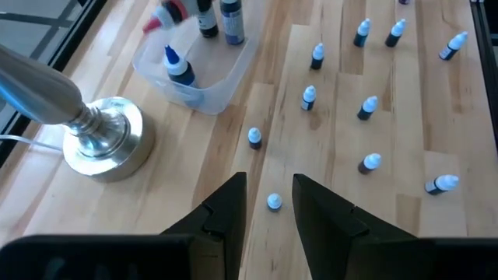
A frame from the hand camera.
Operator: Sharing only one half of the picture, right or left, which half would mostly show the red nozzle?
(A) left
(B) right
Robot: (A) left
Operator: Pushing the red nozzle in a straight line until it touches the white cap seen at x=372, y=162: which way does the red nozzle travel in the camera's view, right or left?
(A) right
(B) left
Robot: (A) right
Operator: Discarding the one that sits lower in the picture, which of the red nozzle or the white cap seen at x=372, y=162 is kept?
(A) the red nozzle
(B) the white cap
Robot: (A) the red nozzle
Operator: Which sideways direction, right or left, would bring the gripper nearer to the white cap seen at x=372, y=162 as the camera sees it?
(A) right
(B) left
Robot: (A) right
